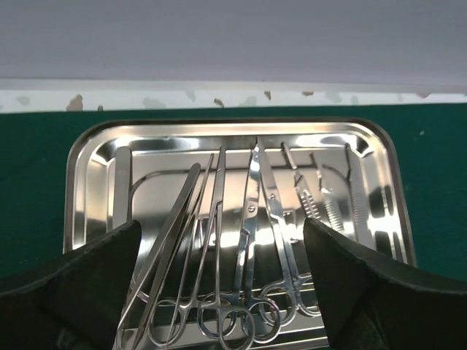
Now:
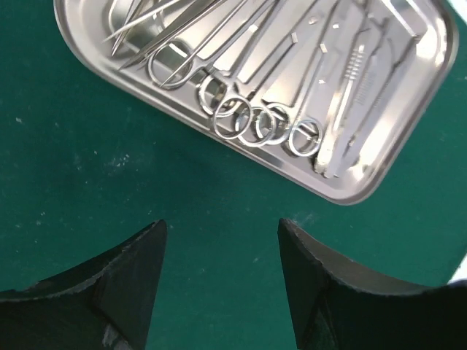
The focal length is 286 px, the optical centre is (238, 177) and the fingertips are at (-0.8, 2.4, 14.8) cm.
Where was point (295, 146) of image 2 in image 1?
[310, 305]
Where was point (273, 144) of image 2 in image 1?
[289, 322]
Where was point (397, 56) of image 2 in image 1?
[343, 171]
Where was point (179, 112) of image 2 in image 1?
out of view
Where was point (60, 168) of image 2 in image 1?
out of view
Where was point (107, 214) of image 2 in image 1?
out of view
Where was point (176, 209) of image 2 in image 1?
out of view
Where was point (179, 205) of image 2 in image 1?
out of view
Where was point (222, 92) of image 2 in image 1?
[217, 315]
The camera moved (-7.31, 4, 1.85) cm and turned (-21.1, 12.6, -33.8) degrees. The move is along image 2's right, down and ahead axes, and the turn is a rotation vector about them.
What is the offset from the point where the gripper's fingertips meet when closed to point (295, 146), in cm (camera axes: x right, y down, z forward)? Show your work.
In image 1: (310, 305)
Lens distortion: small
Corrected for the turn = (310, 305) rotated by (21.1, -12.6, 33.8) degrees = (199, 195)
Shift in x = 199 - 295 = -96 px
Pixels from centre = 199 - 238 = -39 px
Depth = (focal length * move right - pixels from centre * move ahead) / shift = (286 * (-7.31) - (-39) * 1.85) / (-96) = (-2090.66 - (-72.15)) / (-96) = -2018.51 / (-96) = 21.0 cm
Right of the camera = (x - centre x) * depth / focal length = (295 - 238) * 21.0 / 286 = 4.2 cm
Down from the camera = (y - centre y) * depth / focal length = (146 - 177) * 21.0 / 286 = -2.3 cm
From the fingertips = (right, down, depth) - fingertips = (4.2, -2.3, 21.0) - (-0.8, 2.4, 14.8) = (5.0, -4.7, 6.2) cm
Between the fingers? no
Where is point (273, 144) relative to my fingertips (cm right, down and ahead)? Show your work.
In image 1: (289, 322)
Lens distortion: small
Corrected for the turn = (289, 322) rotated by (21.1, -12.6, 33.8) degrees = (175, 198)
Shift in x = 175 - 273 = -98 px
Pixels from centre = 175 - 238 = -63 px
Depth = (focal length * move right - pixels from centre * move ahead) / shift = (286 * (-7.31) - (-63) * 1.85) / (-98) = (-2090.66 - (-116.55)) / (-98) = -1974.11 / (-98) = 20.1 cm
Right of the camera = (x - centre x) * depth / focal length = (273 - 238) * 20.1 / 286 = 2.5 cm
Down from the camera = (y - centre y) * depth / focal length = (144 - 177) * 20.1 / 286 = -2.3 cm
From the fingertips = (right, down, depth) - fingertips = (2.5, -2.3, 20.1) - (-0.8, 2.4, 14.8) = (3.3, -4.7, 5.3) cm
Between the fingers? no
